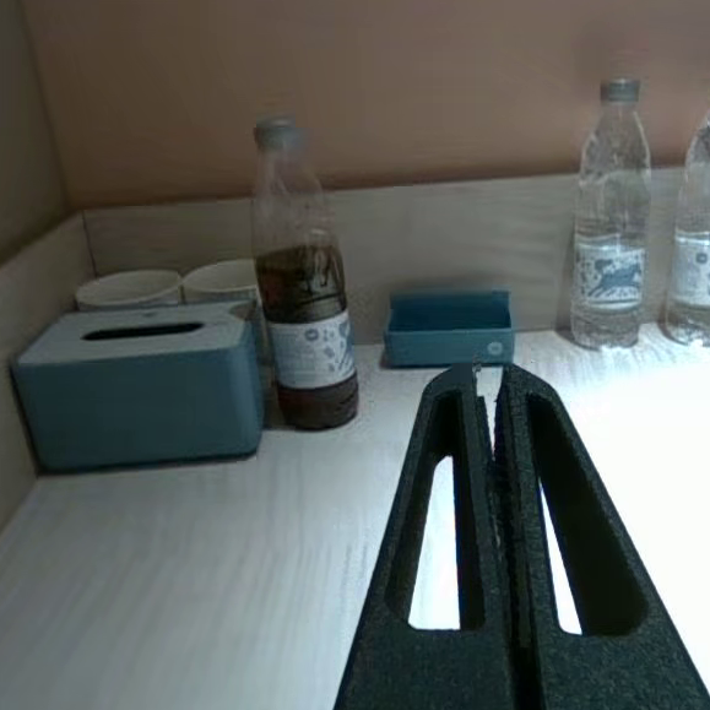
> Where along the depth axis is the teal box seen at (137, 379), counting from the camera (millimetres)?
approximately 558 millimetres
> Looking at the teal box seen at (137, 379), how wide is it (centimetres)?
approximately 16.8 centimetres
